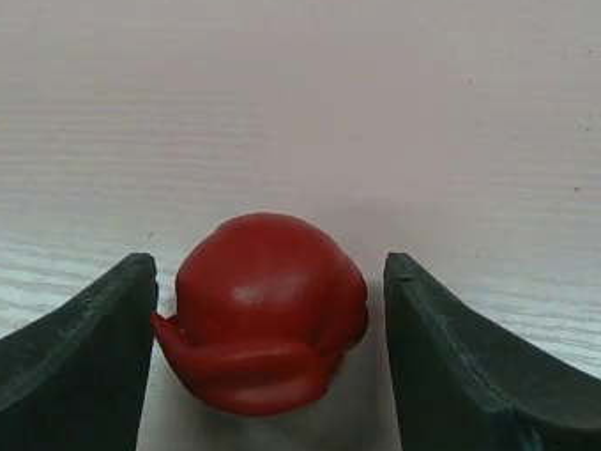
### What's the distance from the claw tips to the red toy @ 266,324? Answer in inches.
1.3 inches.

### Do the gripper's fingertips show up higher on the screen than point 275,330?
Yes.

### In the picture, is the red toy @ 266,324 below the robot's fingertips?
Yes.

